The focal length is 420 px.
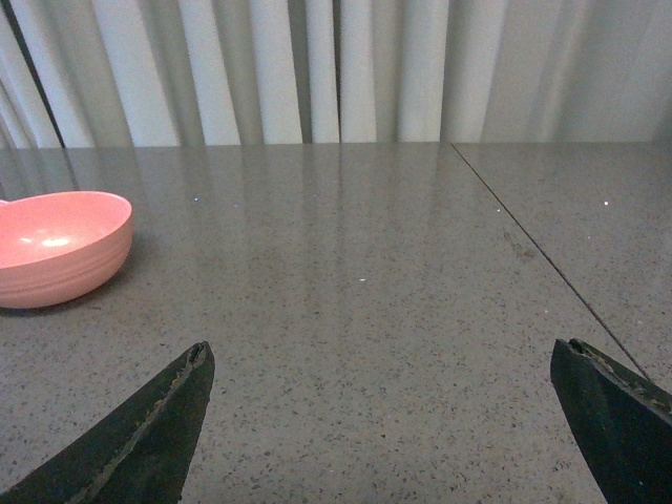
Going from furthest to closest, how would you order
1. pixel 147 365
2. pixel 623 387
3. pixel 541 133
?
pixel 541 133
pixel 147 365
pixel 623 387

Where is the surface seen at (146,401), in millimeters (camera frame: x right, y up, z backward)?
(-35, -26, -76)

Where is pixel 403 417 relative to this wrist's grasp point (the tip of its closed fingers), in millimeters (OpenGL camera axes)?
(29, -65, -127)

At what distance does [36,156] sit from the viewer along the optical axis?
674 mm

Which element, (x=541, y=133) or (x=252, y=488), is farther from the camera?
(x=541, y=133)

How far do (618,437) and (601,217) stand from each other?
447mm

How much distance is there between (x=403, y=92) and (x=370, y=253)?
1.390 feet

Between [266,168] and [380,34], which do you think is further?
[380,34]

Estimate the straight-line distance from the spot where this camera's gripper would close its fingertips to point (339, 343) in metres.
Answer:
0.182

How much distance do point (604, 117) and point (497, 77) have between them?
0.674ft

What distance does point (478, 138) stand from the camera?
73.5 cm

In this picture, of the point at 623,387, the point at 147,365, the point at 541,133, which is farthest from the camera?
the point at 541,133

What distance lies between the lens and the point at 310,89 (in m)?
0.692

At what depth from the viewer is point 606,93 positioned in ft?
2.277

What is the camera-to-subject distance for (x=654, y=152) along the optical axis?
665mm

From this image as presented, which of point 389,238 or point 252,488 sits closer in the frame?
point 252,488

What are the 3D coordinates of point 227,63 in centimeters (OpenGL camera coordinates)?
(-17.7, 31.3, -67.2)

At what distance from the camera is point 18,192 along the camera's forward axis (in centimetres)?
54.3

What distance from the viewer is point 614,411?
0.080 m

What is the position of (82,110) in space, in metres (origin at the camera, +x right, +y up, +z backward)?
(-0.435, 0.250, -0.708)

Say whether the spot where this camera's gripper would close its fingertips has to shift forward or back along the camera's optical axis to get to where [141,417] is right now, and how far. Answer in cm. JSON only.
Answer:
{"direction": "back", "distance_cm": 2.9}

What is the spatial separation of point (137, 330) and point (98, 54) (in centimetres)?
59.3

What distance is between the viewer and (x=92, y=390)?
245mm

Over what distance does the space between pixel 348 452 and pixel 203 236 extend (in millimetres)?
278

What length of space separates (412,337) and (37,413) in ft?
0.743

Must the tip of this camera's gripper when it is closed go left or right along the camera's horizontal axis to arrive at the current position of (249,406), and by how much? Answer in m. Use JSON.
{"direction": "left", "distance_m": 0.057}

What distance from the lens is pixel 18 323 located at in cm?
29.8
